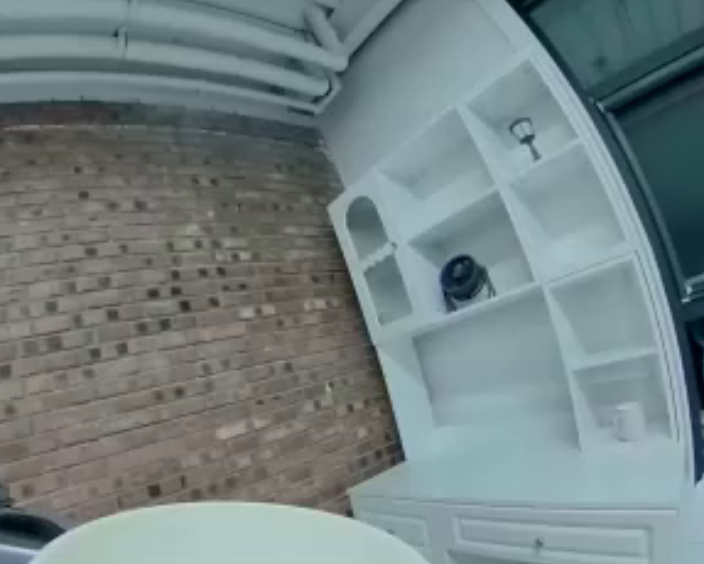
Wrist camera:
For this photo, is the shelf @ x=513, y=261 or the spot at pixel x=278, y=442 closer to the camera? The spot at pixel x=278, y=442.
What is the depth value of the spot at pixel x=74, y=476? About 73.6 centimetres.
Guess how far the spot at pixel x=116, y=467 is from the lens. About 82.9 centimetres.
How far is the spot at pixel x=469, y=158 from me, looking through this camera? About 157.8 centimetres.
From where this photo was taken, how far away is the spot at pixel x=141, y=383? About 99.5 centimetres.
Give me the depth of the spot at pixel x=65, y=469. About 72.8 centimetres.
